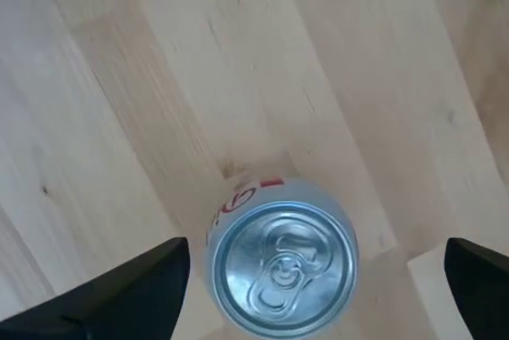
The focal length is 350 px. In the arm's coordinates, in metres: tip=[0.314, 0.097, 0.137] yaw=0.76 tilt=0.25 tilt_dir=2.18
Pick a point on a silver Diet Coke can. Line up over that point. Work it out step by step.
Silver Diet Coke can: at (283, 271)
Spot straight below the gripper: (296, 199)
Gap right in the image ≈ -0.011 m
Gap up in the image ≈ -0.019 m
Image right, in the arm's axes = (cos(yaw), sin(yaw)) = (cos(0.76), sin(0.76)) = (0.725, 0.689)
Image up, in the arm's axes = (-sin(yaw), cos(yaw)) = (-0.689, 0.725)
Move = gap right × image right + gap up × image up = -0.011 × (0.725, 0.689) + (-0.019) × (-0.689, 0.725) = (0.005, -0.021) m
Goal = tip + move = (0.314, 0.097) + (0.005, -0.021) = (0.319, 0.076) m
Distance to move = √(0.005² + (-0.021)²) = 0.022 m
Lined up before the move (within 0.02 m)? 0.022 ≥ 0.02, so no
